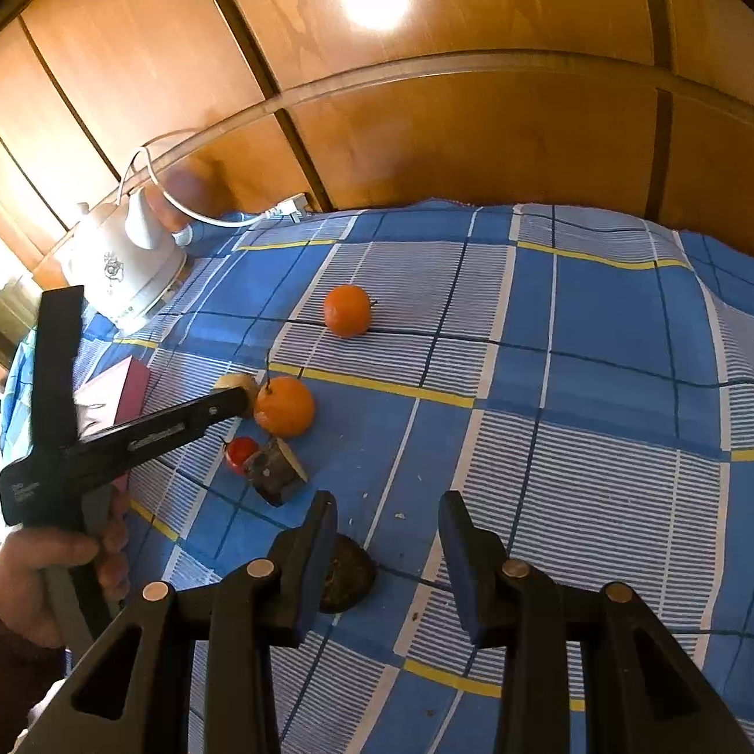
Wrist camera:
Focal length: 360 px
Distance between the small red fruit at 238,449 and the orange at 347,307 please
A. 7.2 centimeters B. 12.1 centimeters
B
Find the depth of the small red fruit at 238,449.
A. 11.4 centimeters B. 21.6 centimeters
B
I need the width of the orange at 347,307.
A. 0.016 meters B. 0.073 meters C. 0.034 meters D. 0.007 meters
C
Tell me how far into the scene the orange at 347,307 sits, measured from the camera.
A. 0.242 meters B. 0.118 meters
A
